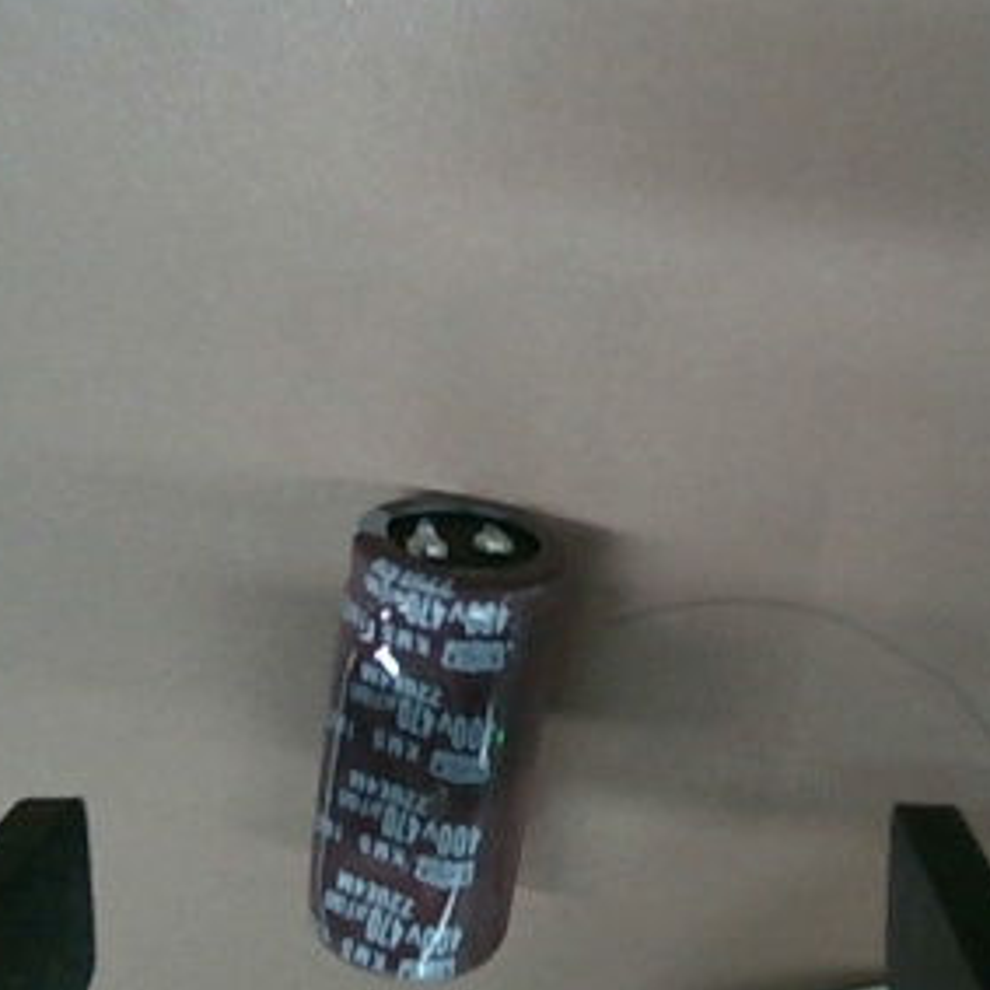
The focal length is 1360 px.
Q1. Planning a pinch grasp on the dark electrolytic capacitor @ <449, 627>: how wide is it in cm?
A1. 2.8 centimeters

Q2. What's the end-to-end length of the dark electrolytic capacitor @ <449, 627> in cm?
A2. 6.6 centimeters

